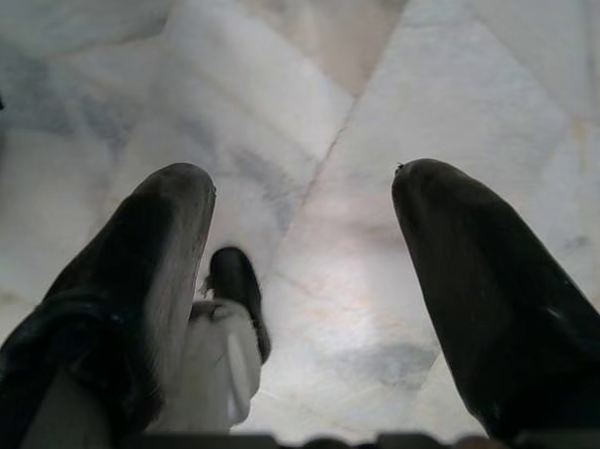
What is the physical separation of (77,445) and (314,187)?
0.57m

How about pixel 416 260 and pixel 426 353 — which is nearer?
pixel 416 260

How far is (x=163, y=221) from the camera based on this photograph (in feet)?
0.23

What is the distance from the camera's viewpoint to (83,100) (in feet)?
1.92

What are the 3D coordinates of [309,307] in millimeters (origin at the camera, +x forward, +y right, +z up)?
(635, 16, -132)

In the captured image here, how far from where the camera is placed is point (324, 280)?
0.63 m

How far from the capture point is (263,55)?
595 mm

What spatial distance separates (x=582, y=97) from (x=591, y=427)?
0.74m

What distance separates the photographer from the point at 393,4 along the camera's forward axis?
601 millimetres

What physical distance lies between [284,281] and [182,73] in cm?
35.4

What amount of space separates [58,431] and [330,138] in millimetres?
587

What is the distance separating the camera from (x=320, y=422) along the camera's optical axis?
0.65m

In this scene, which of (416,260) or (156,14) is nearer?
(416,260)

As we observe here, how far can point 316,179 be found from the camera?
618mm

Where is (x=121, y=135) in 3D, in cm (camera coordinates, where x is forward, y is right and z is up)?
(59.3, -27.0, 13.5)

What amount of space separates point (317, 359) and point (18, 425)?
62.7cm

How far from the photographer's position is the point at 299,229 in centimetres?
62.3

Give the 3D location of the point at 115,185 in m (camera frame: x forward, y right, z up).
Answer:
(0.600, -0.281, 0.061)

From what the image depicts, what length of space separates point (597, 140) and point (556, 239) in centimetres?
17.1

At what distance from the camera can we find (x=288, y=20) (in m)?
0.59

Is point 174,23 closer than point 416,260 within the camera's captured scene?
No
